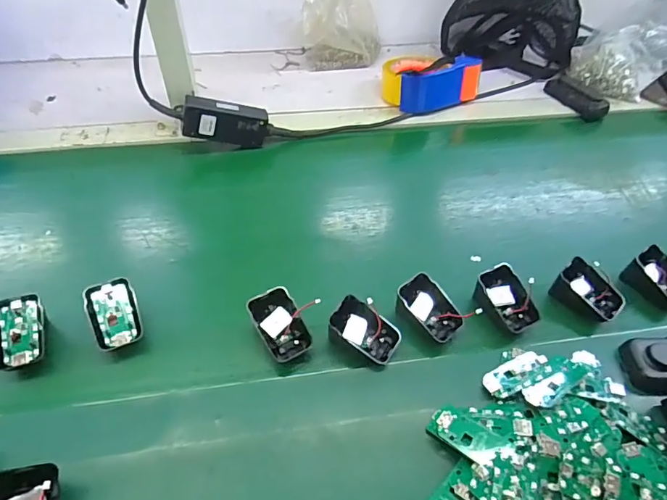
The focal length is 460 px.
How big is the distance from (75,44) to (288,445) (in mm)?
845

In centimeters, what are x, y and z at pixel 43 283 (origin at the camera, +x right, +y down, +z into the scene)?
(-32.5, 3.8, 51.7)

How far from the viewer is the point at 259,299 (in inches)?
17.95

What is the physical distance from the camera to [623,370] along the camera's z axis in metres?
0.456

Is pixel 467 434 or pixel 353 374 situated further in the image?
pixel 353 374

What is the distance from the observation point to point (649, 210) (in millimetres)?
639

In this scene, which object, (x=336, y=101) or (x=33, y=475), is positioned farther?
(x=336, y=101)

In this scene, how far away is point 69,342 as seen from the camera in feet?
1.551

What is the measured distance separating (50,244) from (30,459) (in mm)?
266

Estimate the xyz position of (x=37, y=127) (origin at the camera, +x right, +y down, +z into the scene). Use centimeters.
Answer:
(-45.6, -18.8, 71.0)

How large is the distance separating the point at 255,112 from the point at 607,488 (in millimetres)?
583

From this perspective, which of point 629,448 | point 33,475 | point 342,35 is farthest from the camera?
point 342,35

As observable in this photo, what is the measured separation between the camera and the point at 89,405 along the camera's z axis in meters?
0.418

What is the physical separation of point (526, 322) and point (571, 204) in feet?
0.773

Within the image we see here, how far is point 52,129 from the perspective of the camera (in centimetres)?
71.0

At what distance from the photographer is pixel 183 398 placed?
1.388ft

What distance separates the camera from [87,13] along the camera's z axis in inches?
33.27

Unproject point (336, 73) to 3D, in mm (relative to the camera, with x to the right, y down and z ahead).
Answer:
(6, -323, 845)

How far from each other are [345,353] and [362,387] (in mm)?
40

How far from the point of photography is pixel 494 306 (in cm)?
48.0

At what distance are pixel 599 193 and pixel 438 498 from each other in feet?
1.604

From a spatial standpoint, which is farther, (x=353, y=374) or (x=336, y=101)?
(x=336, y=101)

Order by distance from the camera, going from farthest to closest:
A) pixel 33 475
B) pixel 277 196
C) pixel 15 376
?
pixel 277 196 → pixel 15 376 → pixel 33 475
